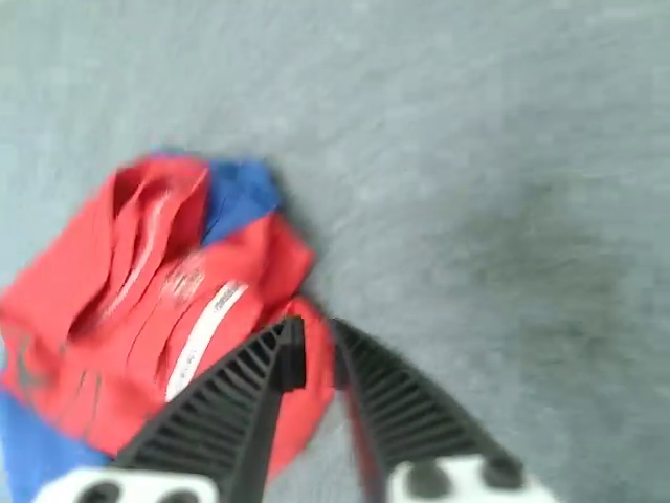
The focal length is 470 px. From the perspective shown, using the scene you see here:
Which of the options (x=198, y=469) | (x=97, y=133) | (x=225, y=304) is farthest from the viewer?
(x=97, y=133)

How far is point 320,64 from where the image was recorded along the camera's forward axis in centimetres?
25.9

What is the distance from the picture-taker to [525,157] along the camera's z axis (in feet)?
0.80

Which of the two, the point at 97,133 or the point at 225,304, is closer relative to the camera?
the point at 225,304

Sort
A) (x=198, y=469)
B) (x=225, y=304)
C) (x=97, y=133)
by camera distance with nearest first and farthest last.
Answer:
(x=198, y=469) < (x=225, y=304) < (x=97, y=133)

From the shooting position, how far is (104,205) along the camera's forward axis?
9.92 inches

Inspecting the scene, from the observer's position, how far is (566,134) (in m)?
0.24

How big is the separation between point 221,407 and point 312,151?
0.598 feet

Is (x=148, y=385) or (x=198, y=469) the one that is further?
(x=148, y=385)

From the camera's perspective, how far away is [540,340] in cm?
24.0

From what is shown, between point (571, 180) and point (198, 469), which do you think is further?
point (571, 180)

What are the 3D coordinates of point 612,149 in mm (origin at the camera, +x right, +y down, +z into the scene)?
(144, -50, 241)

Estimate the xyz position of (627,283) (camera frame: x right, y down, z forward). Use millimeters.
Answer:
(149, 18, 237)

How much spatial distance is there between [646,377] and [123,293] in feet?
0.87

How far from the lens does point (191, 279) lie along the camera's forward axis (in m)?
0.24

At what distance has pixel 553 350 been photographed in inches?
9.42

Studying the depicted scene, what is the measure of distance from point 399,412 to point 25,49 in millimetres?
397

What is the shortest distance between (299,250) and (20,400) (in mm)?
178

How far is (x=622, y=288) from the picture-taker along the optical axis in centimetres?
23.7

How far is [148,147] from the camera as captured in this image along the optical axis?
0.34m

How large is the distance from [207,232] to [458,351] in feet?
0.47

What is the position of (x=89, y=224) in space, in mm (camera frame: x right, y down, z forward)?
(-127, -12, 257)

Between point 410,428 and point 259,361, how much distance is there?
39 mm
